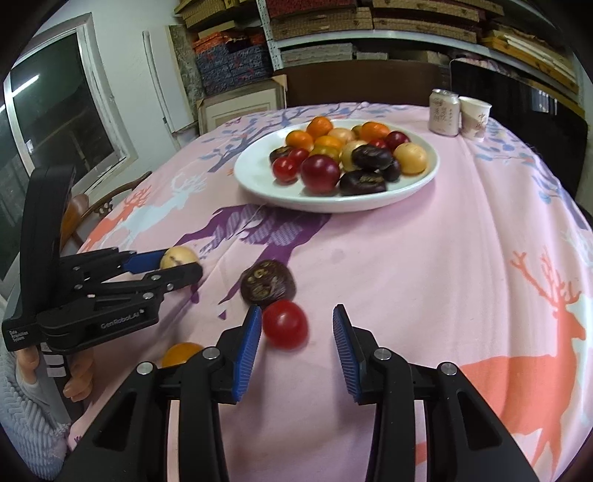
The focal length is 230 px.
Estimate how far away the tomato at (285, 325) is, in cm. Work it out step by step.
Actual span ≈ 3.2 cm
Edge pixels: (285, 299), (285, 351)
Span in pixels = 351 − 299 = 52 px
Distance from the camera = focal length × actual span / span in pixels = 230 × 3.2 / 52 = 14.2 cm
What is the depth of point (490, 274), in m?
0.135
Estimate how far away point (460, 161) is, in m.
0.262
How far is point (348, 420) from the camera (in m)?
0.100
